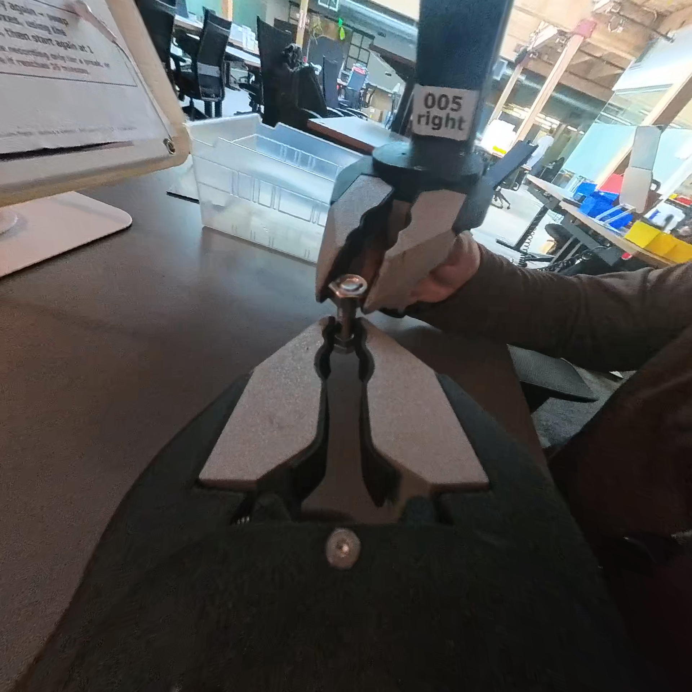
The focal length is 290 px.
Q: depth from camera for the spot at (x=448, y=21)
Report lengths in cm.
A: The depth is 14.9 cm.
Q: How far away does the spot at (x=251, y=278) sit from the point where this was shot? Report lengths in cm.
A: Roughly 31.1 cm from the viewpoint.
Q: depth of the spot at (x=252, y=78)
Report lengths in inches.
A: 159.2 in.
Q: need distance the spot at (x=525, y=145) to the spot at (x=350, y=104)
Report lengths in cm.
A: Around 386.4 cm.
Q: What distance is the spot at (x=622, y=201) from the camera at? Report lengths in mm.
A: Roughly 2000 mm.
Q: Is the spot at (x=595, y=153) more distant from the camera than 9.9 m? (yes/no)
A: no
